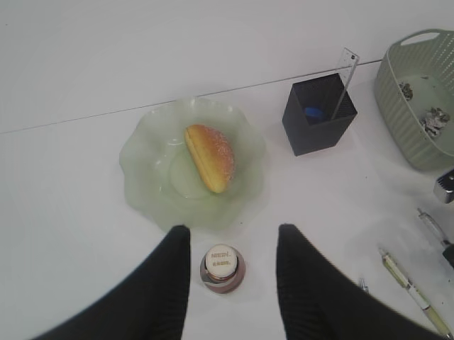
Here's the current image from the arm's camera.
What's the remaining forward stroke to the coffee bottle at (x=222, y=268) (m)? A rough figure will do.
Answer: 0.19
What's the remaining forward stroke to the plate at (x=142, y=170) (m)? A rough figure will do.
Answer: 0.39
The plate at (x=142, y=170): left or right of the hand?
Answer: left
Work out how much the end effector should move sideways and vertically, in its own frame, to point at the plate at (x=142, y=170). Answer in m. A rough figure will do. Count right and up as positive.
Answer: -0.13, -0.13
